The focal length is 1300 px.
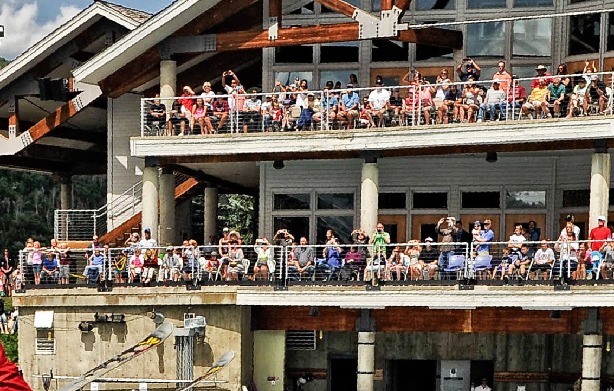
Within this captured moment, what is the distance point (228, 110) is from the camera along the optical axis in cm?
2753

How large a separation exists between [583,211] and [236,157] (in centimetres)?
742

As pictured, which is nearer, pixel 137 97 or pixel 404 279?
pixel 404 279

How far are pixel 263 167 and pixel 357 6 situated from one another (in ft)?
14.0

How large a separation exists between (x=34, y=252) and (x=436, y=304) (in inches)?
341

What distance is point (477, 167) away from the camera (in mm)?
29068

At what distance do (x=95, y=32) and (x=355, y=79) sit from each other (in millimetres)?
6550

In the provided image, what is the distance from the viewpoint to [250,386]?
27722 millimetres

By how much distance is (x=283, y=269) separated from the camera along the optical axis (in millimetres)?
26588

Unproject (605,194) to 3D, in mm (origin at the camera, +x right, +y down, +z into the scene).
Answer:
(5574, -34, 25192)

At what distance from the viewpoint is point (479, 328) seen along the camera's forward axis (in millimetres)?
25639

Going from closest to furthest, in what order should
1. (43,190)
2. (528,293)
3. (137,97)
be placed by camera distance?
(528,293)
(137,97)
(43,190)

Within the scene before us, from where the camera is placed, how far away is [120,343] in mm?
26885

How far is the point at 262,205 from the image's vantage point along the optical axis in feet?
99.6

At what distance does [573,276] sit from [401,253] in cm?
370

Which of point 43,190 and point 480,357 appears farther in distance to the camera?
point 43,190

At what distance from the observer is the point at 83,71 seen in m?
29.1

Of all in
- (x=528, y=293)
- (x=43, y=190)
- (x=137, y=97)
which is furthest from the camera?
(x=43, y=190)

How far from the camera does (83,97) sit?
3094 centimetres

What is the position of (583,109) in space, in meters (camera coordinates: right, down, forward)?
(5.14, -1.62, 24.91)

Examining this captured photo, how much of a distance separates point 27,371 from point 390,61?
10.5m

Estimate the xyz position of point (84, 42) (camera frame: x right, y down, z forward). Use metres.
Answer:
(-5.35, -3.69, 31.00)
